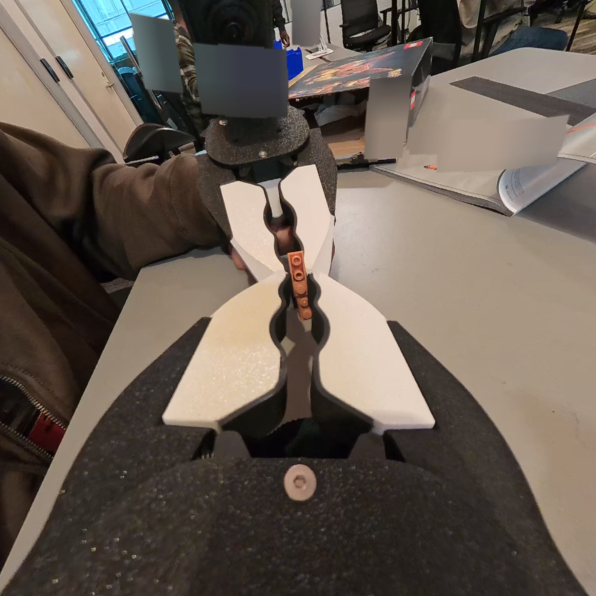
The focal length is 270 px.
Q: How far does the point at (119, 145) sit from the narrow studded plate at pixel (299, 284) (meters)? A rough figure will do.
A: 3.82 meters
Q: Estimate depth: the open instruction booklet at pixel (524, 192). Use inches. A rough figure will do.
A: 10 inches
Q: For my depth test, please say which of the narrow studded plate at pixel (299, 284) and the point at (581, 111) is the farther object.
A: the point at (581, 111)
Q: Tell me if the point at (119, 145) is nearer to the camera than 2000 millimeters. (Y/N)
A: N
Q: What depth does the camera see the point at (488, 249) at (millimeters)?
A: 233 millimeters
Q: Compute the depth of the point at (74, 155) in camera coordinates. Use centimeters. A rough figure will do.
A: 31 centimeters
